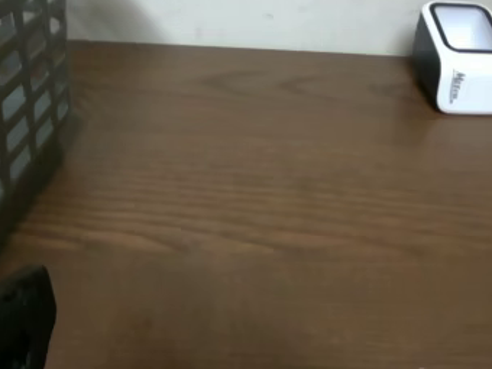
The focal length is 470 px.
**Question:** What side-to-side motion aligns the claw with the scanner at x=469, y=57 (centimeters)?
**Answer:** Probably 19.6 centimeters right.

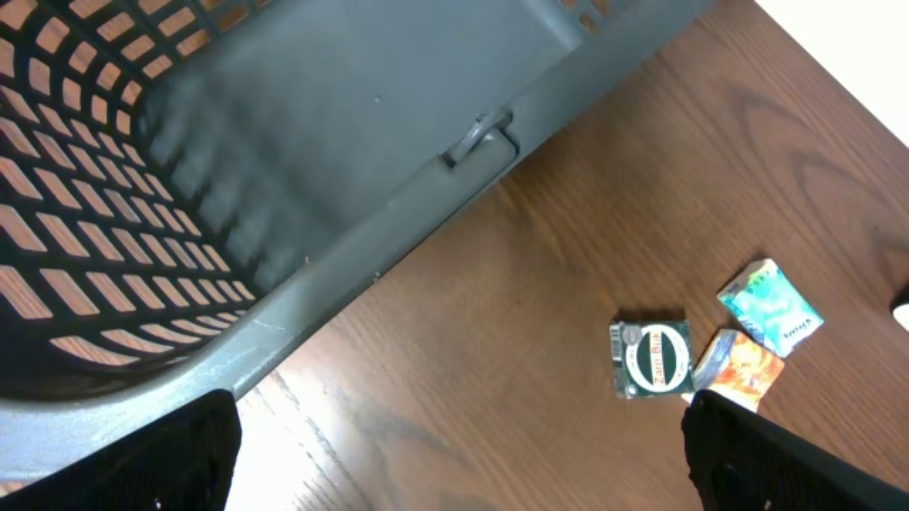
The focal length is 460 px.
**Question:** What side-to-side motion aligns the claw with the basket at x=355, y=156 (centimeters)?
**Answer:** Probably 8.2 centimeters left.

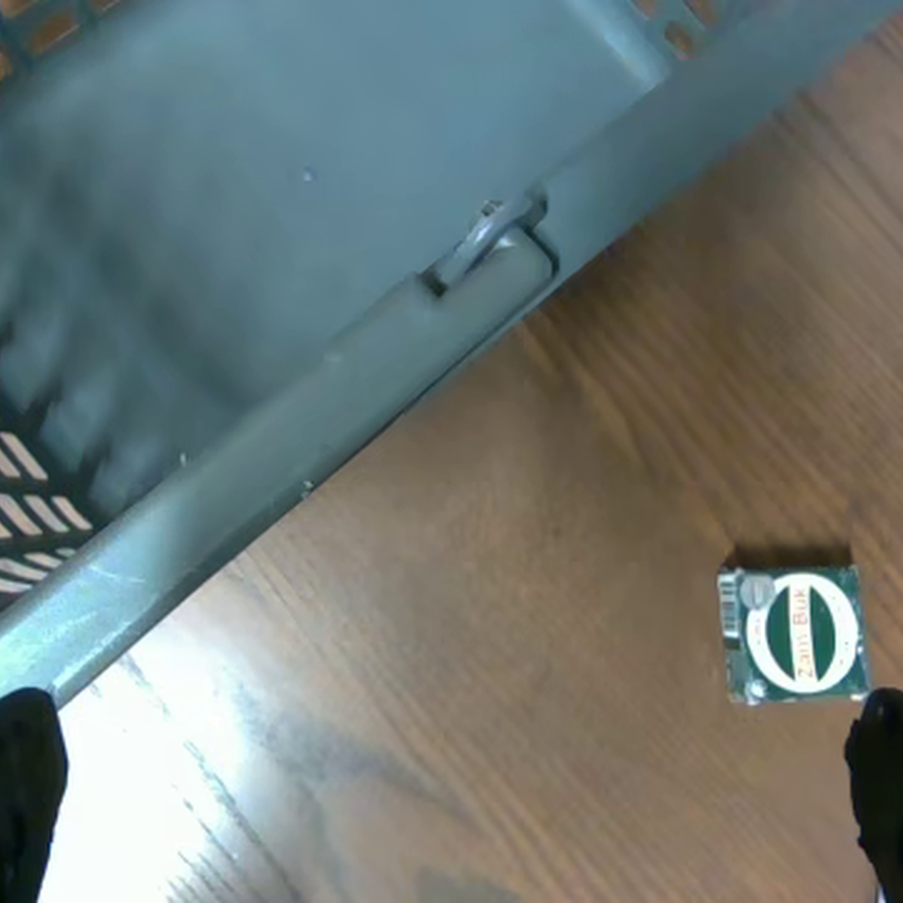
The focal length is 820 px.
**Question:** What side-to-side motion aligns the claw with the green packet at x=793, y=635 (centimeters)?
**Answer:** Probably 16.3 centimeters right.

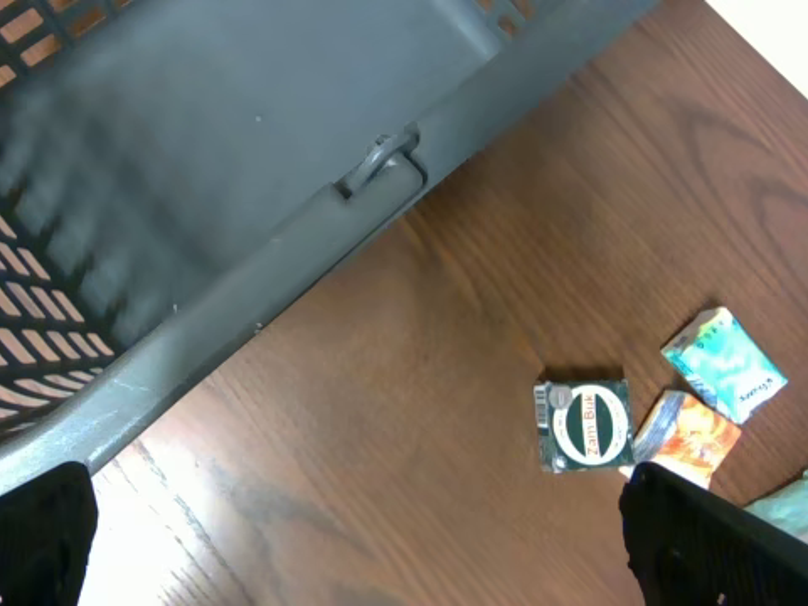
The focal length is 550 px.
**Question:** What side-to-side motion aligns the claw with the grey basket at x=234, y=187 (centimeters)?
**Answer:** Probably 8.1 centimeters left.

